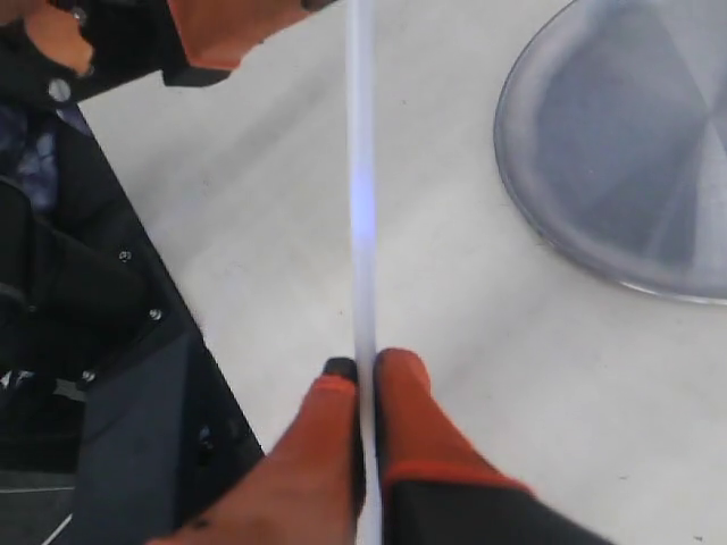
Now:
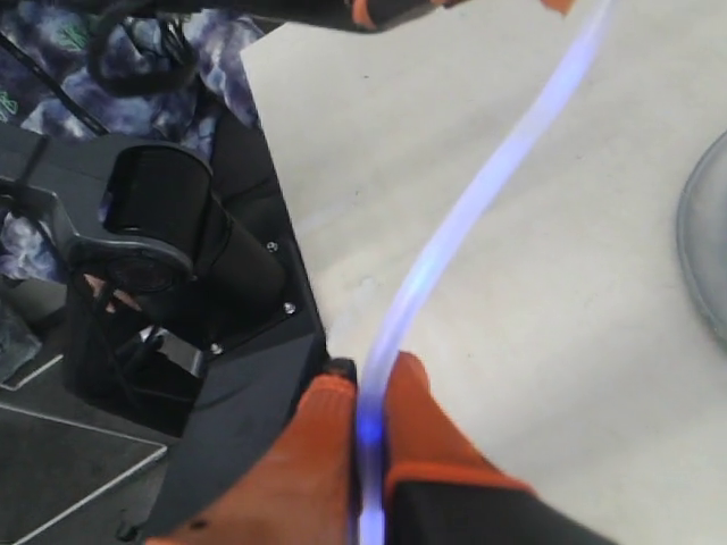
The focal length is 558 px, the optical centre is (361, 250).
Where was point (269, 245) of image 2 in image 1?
[122, 255]
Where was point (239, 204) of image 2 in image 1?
[103, 219]
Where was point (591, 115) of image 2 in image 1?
[407, 59]
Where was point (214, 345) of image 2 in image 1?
[85, 373]
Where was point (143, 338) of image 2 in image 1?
[5, 385]
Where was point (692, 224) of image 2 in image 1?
[508, 143]
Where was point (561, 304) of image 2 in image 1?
[413, 245]
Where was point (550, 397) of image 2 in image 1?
[418, 333]
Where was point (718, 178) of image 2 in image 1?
[523, 96]
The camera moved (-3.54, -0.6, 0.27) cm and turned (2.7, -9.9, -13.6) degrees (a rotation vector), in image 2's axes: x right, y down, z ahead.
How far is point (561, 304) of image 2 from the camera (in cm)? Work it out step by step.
Same point in image 1: (413, 245)
Lens distortion: small
Without the rotation = (413, 245) rotated by (-2.7, 9.9, 13.6) degrees = (509, 296)
Shift in x = 509 - 561 = -52 px
Pixels from centre = 509 - 361 = 148 px
Depth = (focal length * move right - pixels from centre * move ahead) / shift = (558 * (-3.54) - 148 * 0.27) / (-52) = (-1975.32 - 39.96) / (-52) = -2015.28 / (-52) = 38.8 cm
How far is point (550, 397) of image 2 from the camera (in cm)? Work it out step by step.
Same point in image 1: (418, 333)
Lens distortion: small
Without the rotation = (418, 333) rotated by (-2.7, 9.9, 13.6) degrees = (493, 386)
Shift in x = 493 - 550 = -57 px
Pixels from centre = 493 - 361 = 132 px
Depth = (focal length * move right - pixels from centre * move ahead) / shift = (558 * (-3.54) - 132 * 0.27) / (-57) = (-1975.32 - 35.64) / (-57) = -2010.96 / (-57) = 35.3 cm
